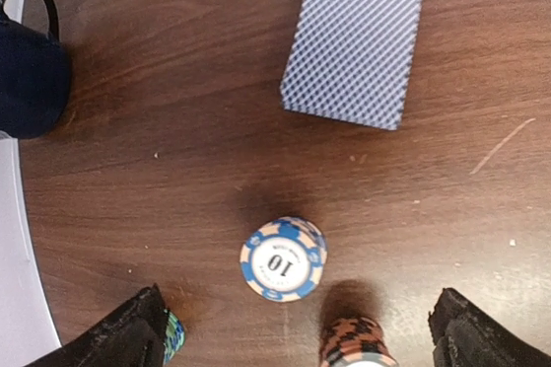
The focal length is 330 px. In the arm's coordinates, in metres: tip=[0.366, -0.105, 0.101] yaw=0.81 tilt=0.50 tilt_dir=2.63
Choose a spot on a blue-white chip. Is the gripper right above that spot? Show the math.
Blue-white chip: at (282, 257)
Going straight down, the gripper lands at: (314, 259)
Offset right in the picture ≈ -0.016 m
Offset up in the picture ≈ 0.000 m
Picture right, in the arm's axes = (cos(yaw), sin(yaw)) = (cos(0.81), sin(0.81)) = (0.689, 0.724)
Picture up, in the arm's axes = (-sin(yaw), cos(yaw)) = (-0.724, 0.689)
Move = offset right × picture right + offset up × picture up = -0.016 × (0.689, 0.724) + 0.000 × (-0.724, 0.689) = (-0.011, -0.012) m
Target = tip + move = (0.366, -0.105) + (-0.011, -0.012) = (0.355, -0.117) m
Length of the move = √((-0.011)² + (-0.012)²) = 0.016 m
Lined up (within 0.02 m)? 0.016 < 0.02, so yes
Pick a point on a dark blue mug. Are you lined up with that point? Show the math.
Dark blue mug: at (20, 65)
Going straight down, the gripper lands at: (314, 259)
Offset right in the picture ≈ -0.181 m
Offset up in the picture ≈ 0.103 m
Picture right, in the arm's axes = (cos(yaw), sin(yaw)) = (cos(0.81), sin(0.81)) = (0.689, 0.724)
Picture up, in the arm's axes = (-sin(yaw), cos(yaw)) = (-0.724, 0.689)
Move = offset right × picture right + offset up × picture up = -0.181 × (0.689, 0.724) + 0.103 × (-0.724, 0.689) = (-0.199, -0.060) m
Target = tip + move = (0.366, -0.105) + (-0.199, -0.060) = (0.167, -0.165) m
Length of the move = √((-0.199)² + (-0.060)²) = 0.208 m
Lined up (within 0.02 m)? 0.208 ≥ 0.02, so no
